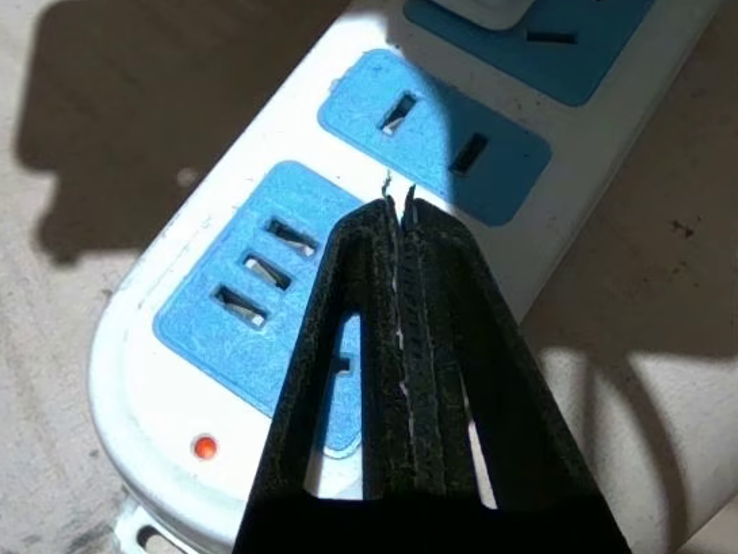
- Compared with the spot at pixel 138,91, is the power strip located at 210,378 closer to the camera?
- yes
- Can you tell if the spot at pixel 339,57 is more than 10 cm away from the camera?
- yes
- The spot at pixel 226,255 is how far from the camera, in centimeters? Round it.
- 14 cm
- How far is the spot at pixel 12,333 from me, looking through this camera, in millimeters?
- 158 mm
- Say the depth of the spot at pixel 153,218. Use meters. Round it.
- 0.17 m
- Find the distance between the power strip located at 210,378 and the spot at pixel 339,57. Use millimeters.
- 62 mm
